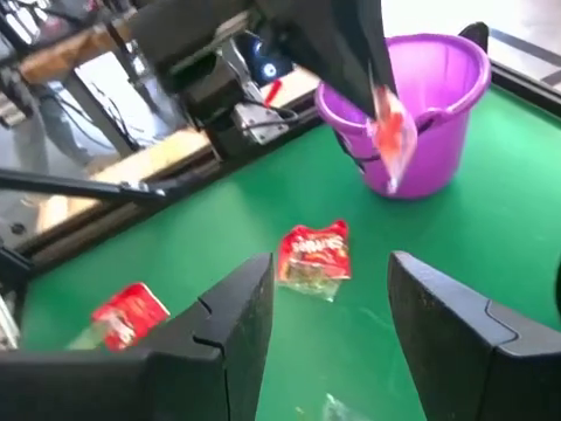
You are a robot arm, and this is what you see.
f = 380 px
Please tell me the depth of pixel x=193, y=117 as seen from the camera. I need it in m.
0.506
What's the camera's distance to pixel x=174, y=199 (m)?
0.573
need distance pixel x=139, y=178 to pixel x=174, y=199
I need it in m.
0.123
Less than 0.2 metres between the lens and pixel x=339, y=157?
nope
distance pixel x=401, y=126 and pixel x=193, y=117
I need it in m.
0.358
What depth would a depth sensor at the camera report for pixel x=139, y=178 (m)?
0.657
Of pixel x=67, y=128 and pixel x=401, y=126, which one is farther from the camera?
pixel x=67, y=128
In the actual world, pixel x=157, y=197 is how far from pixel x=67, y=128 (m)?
1.999
